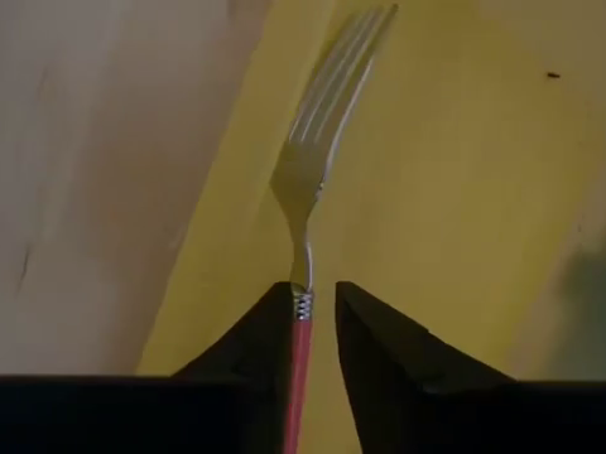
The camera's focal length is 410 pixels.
Which is at a greater distance from the camera, the spot at pixel (82,265) or the spot at pixel (500,155)?
A. the spot at pixel (500,155) B. the spot at pixel (82,265)
A
Ranking the spot at pixel (28,225) and the spot at pixel (408,405) by distance from the camera, which comes out farther?
A. the spot at pixel (408,405) B. the spot at pixel (28,225)
B
What's the distance from my viewpoint to the spot at pixel (437,116)?
A. 0.339 meters B. 1.513 meters C. 0.160 meters D. 0.716 meters
C
Give an estimate of the distance between the spot at pixel (82,265) and the spot at pixel (408,405).
A. 0.032 meters B. 0.018 meters C. 0.102 meters D. 0.057 meters
C
What's the camera depth reading for the spot at pixel (20,324)?
A. 0.026 meters B. 0.055 meters C. 0.116 meters D. 0.244 meters
C
